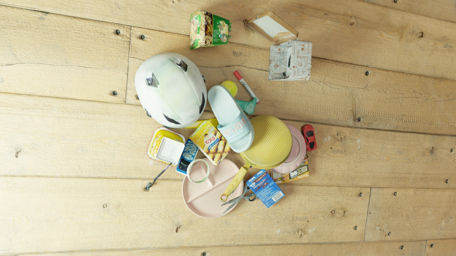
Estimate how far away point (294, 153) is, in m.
1.204
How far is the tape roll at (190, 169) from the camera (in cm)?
112.6
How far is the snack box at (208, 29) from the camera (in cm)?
108.6
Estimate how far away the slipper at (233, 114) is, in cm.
109.4
